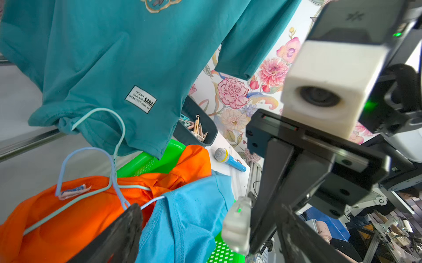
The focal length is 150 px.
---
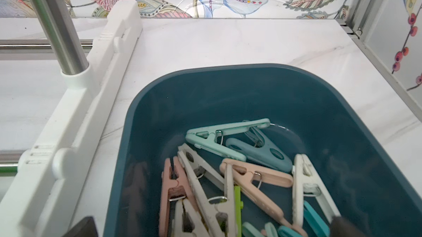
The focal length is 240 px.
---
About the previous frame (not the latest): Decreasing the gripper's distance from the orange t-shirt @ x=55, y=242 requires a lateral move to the left.
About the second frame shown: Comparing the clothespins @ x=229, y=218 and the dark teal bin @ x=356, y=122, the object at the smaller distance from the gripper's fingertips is the clothespins.
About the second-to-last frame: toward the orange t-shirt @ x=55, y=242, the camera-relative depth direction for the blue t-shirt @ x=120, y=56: closer
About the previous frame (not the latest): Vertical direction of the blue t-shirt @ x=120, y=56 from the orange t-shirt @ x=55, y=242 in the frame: up
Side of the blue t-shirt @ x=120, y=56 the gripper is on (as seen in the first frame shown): right
